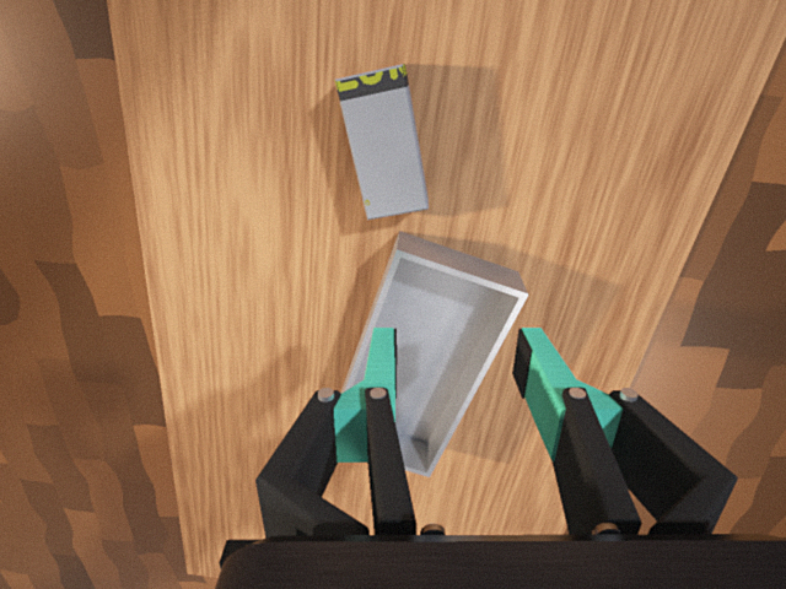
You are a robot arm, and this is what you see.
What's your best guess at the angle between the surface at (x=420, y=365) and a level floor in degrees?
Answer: 0
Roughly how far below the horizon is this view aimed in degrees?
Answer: 63
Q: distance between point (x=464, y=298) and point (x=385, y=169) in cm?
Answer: 7.9
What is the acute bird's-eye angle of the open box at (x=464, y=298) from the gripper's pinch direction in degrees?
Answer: 72
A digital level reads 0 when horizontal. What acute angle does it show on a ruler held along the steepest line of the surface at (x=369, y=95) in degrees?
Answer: 0
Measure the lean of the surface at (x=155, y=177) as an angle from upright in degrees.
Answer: 90
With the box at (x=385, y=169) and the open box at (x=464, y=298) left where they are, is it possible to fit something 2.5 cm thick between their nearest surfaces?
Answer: No
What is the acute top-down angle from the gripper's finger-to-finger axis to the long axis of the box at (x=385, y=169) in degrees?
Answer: 78
